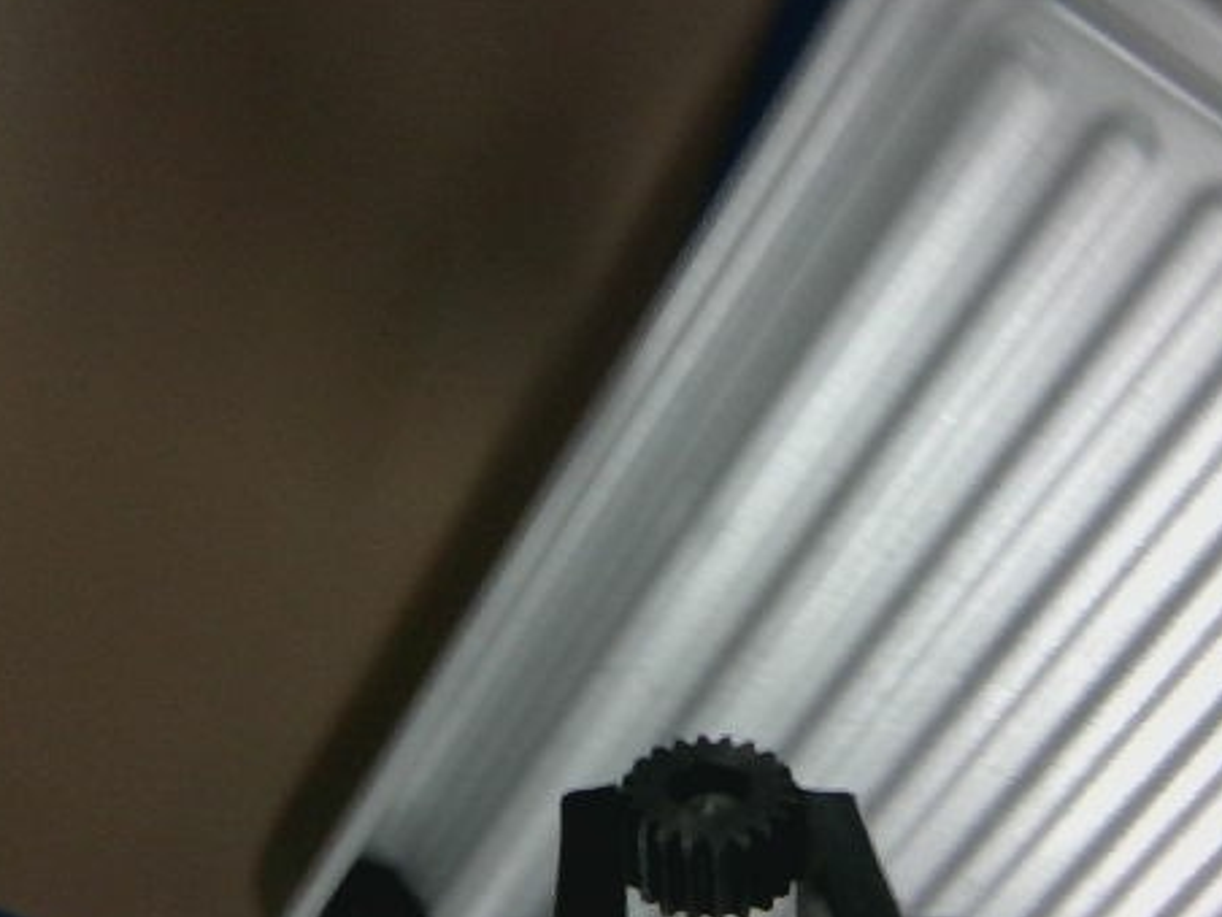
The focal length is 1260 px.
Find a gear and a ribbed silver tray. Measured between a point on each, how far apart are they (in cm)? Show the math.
Gear: pixel (715, 804), depth ≈ 14.9 cm
Ribbed silver tray: pixel (1023, 474), depth ≈ 23.4 cm
Gap across the image ≈ 7.3 cm
Depth gap = 23.4 − 14.9 = 8.5 cm
Total distance = √(gap across the image² + depth gap²) = √(7.3² + 8.5²) = 11.2 cm
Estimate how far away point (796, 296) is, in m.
0.227
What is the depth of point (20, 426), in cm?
24.4
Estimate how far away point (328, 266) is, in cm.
23.0
